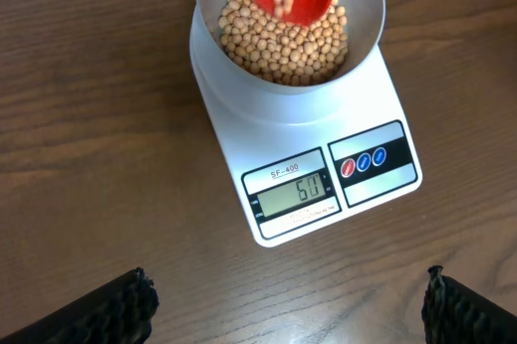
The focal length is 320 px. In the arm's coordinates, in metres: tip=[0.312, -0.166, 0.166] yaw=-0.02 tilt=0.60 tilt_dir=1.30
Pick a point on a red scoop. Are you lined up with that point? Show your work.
Red scoop: at (300, 16)
Spot straight below the gripper: (256, 246)
Error right in the picture ≈ 0.022 m
Error up in the picture ≈ 0.157 m
Picture right, in the arm's axes = (cos(yaw), sin(yaw)) = (cos(-0.02), sin(-0.02)) = (1.000, -0.020)
Picture up, in the arm's axes = (-sin(yaw), cos(yaw)) = (0.020, 1.000)
Move = error right × picture right + error up × picture up = 0.022 × (1.000, -0.020) + 0.157 × (0.020, 1.000) = (0.025, 0.157) m
Target = tip + move = (0.312, -0.166) + (0.025, 0.157) = (0.337, -0.009) m
Length of the move = √(0.025² + 0.157²) = 0.159 m
Lined up (within 0.02 m)? 0.159 ≥ 0.02, so no
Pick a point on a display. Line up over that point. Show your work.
Display: at (302, 190)
Spot straight below the gripper: (256, 246)
Error right in the picture ≈ 0.034 m
Error up in the picture ≈ 0.045 m
Picture right, in the arm's axes = (cos(yaw), sin(yaw)) = (cos(-0.02), sin(-0.02)) = (1.000, -0.020)
Picture up, in the arm's axes = (-sin(yaw), cos(yaw)) = (0.020, 1.000)
Move = error right × picture right + error up × picture up = 0.034 × (1.000, -0.020) + 0.045 × (0.020, 1.000) = (0.035, 0.044) m
Target = tip + move = (0.312, -0.166) + (0.035, 0.044) = (0.347, -0.122) m
Length of the move = √(0.035² + 0.044²) = 0.056 m
Lined up to begin with (within 0.02 m)? 0.056 ≥ 0.02, so no
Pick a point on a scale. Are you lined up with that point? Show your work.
Scale: at (317, 145)
Spot straight below the gripper: (256, 246)
Error right in the picture ≈ 0.045 m
Error up in the picture ≈ 0.081 m
Picture right, in the arm's axes = (cos(yaw), sin(yaw)) = (cos(-0.02), sin(-0.02)) = (1.000, -0.020)
Picture up, in the arm's axes = (-sin(yaw), cos(yaw)) = (0.020, 1.000)
Move = error right × picture right + error up × picture up = 0.045 × (1.000, -0.020) + 0.081 × (0.020, 1.000) = (0.047, 0.080) m
Target = tip + move = (0.312, -0.166) + (0.047, 0.080) = (0.359, -0.086) m
Length of the move = √(0.047² + 0.080²) = 0.093 m
Lined up (within 0.02 m)? 0.093 ≥ 0.02, so no
